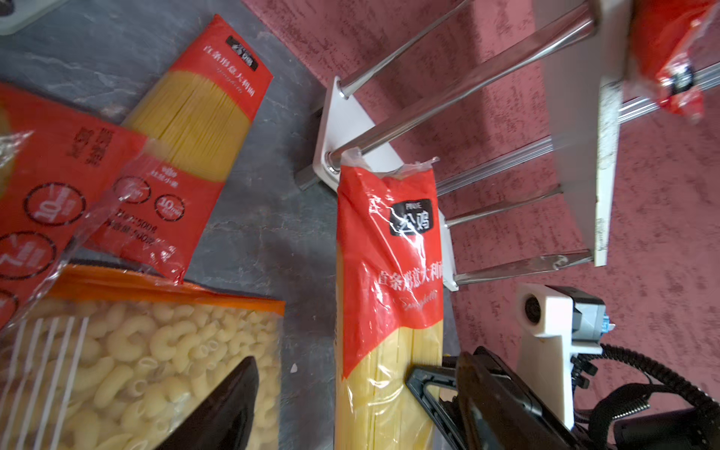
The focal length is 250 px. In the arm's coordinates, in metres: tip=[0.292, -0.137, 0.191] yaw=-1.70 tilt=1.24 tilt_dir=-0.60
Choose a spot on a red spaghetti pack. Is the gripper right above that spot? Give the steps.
Red spaghetti pack: pixel (198, 110)
Going straight down, the gripper lands at: (182, 377)
Offset right in the picture ≈ -0.049 m (as if seen from straight overhead; perspective puts the point's pixel right of the landing spot)
Offset up in the picture ≈ 0.208 m
Picture right, in the arm's axes = (cos(yaw), sin(yaw)) = (cos(-1.70), sin(-1.70)) = (-0.129, -0.992)
Picture up, in the arm's axes = (-sin(yaw), cos(yaw)) = (0.992, -0.129)
Move = offset right × picture right + offset up × picture up = -0.049 × (-0.129, -0.992) + 0.208 × (0.992, -0.129) = (0.213, 0.022) m
Goal = tip + move = (0.292, -0.137) + (0.213, 0.022) = (0.505, -0.115) m
Length of the move = √(0.213² + 0.022²) = 0.214 m
Lined up (within 0.02 m)? 0.214 ≥ 0.02, so no
